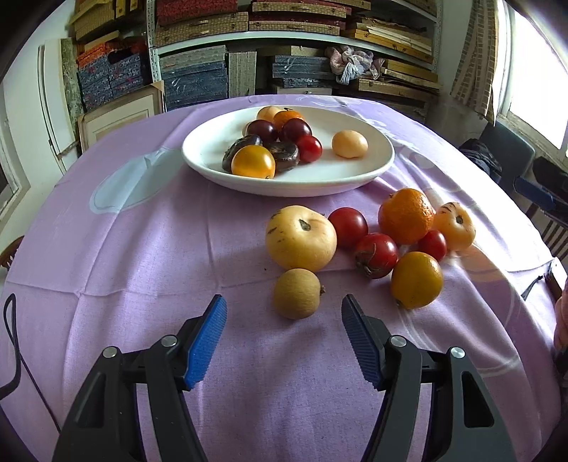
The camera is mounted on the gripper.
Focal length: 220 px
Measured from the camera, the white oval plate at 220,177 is 167 mm away.
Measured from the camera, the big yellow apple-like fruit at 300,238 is 127 mm away.
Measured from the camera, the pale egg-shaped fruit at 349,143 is 233 mm away.
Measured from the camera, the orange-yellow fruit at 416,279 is 113 mm away.
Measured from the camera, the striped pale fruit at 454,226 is 151 mm away.
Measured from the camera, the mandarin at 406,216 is 144 mm away.
